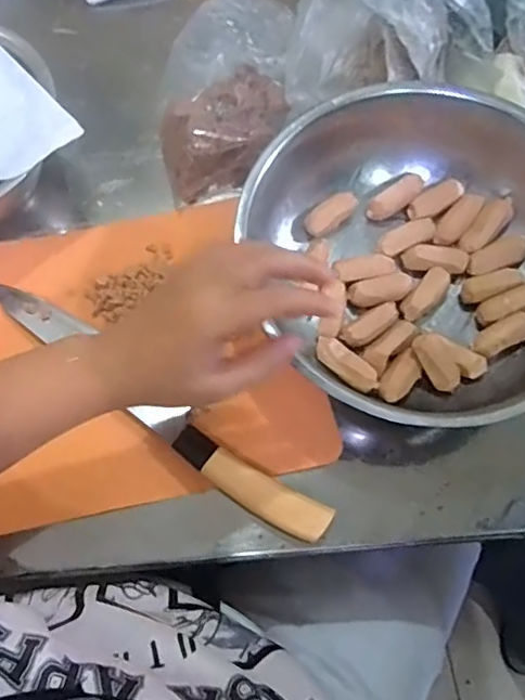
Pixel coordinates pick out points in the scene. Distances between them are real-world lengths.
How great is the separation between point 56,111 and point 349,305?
10.77 inches

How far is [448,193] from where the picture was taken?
0.521 metres

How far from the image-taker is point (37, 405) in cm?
31.6

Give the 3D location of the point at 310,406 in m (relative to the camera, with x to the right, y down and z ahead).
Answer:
(0.035, 0.044, 0.471)

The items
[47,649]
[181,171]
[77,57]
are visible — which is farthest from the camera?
[77,57]

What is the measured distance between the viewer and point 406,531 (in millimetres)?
447

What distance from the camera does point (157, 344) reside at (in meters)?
0.326

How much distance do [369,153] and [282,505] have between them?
0.974ft

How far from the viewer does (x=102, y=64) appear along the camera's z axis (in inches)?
23.04

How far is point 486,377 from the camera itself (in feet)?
1.570

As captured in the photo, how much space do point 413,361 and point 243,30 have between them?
353 mm

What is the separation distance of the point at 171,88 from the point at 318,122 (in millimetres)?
156

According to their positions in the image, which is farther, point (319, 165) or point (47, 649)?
point (319, 165)

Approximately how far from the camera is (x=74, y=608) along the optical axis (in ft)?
1.215

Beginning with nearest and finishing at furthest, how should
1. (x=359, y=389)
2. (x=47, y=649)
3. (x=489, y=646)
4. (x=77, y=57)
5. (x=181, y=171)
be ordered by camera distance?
(x=47, y=649) → (x=359, y=389) → (x=181, y=171) → (x=77, y=57) → (x=489, y=646)

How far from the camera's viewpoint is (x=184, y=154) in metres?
0.508

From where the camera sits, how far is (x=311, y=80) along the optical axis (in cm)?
50.7

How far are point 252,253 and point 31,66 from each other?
303 mm

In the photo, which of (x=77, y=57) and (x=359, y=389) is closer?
(x=359, y=389)

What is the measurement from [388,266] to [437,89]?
137 millimetres

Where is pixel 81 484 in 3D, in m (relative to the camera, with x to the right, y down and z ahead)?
(-0.135, 0.101, 0.440)

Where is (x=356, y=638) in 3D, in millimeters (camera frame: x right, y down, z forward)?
(79, 250, 534)

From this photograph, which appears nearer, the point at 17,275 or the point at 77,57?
the point at 17,275
